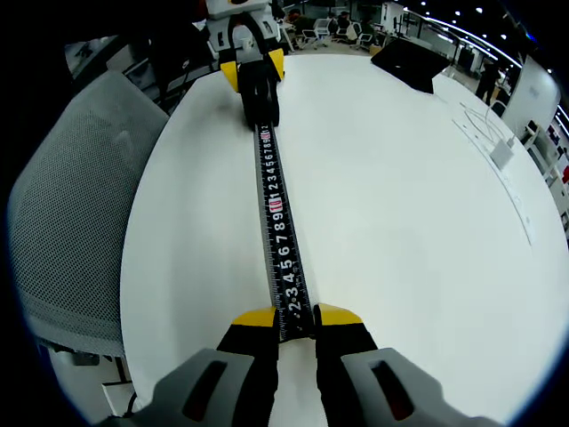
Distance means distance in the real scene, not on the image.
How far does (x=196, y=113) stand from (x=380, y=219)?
13.92 inches

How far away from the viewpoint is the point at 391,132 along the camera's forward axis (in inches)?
8.46

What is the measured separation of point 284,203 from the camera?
159 millimetres

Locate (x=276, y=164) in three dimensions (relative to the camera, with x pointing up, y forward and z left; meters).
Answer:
(0.054, 0.181, 0.016)

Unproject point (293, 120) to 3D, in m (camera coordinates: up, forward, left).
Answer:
(0.134, 0.233, -0.002)

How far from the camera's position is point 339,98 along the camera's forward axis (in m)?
0.26

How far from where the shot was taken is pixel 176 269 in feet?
0.48

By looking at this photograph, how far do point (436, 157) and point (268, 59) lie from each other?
25.8 centimetres

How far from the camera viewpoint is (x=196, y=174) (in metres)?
0.20

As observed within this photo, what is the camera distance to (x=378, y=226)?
0.15m

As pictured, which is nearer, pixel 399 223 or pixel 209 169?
pixel 399 223

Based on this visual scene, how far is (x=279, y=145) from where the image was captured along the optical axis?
0.21 meters

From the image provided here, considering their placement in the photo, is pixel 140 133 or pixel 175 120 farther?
pixel 175 120

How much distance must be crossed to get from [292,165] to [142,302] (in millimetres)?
213

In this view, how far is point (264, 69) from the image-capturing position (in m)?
0.17

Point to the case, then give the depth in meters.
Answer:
(260,102), 0.191 meters

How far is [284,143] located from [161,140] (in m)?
0.23

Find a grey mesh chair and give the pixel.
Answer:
(76, 205)

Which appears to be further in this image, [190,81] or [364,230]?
[190,81]
